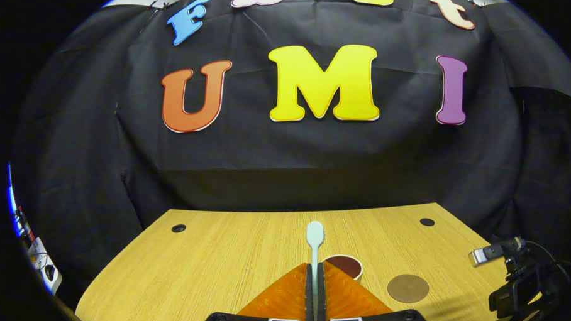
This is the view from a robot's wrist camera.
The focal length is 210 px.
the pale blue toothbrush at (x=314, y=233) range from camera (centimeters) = 15.1
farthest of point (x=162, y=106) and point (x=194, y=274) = point (x=162, y=106)
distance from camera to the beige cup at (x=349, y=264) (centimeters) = 28.1
